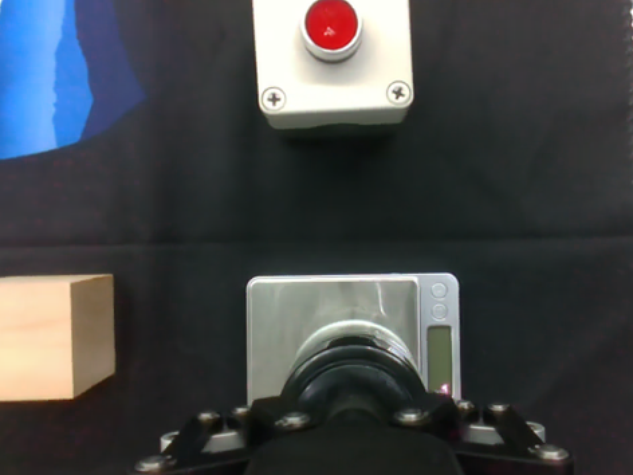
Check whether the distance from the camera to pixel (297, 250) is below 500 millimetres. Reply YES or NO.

YES

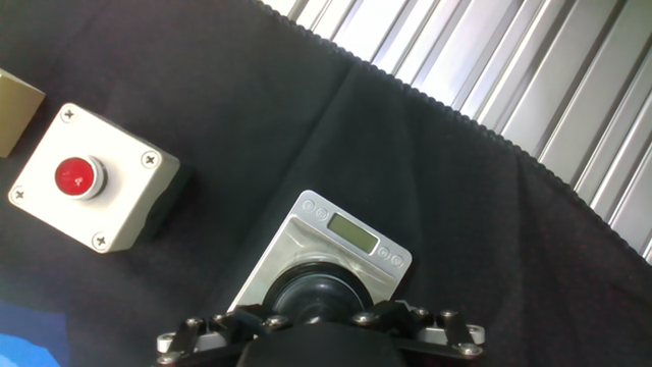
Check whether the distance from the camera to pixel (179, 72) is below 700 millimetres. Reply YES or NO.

YES

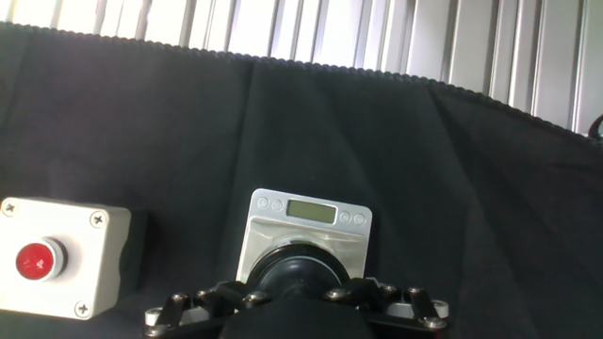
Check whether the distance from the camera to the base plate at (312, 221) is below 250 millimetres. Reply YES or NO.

NO

